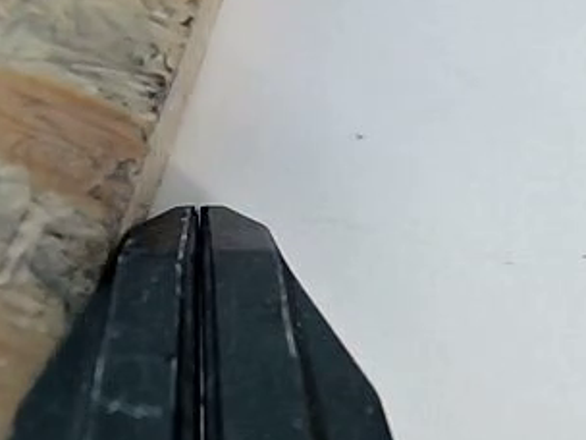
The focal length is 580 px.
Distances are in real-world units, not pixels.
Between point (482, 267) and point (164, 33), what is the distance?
6.5 centimetres

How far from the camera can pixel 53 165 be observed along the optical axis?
0.255 feet

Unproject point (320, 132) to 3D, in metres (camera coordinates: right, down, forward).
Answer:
(0.005, -0.016, 0.109)

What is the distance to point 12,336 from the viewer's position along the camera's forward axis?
2.75 inches

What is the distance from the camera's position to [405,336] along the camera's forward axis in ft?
0.330

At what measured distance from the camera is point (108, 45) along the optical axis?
8.4 cm

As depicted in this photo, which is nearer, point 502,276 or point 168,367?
point 168,367

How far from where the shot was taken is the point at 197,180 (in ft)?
0.342

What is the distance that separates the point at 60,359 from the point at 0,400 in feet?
0.036

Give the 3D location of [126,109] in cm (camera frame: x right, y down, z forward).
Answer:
(-2.4, -1.6, 8.2)

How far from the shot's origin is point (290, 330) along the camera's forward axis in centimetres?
6.9

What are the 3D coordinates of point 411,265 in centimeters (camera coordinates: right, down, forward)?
(1.9, 0.8, 10.4)

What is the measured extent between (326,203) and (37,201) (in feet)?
0.165

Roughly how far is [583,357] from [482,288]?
0.060 feet

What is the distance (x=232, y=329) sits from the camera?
2.70 inches

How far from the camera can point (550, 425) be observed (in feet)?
0.330

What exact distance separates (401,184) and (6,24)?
0.232ft

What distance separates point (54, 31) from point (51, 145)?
0.019 m

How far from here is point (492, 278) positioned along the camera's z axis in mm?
105
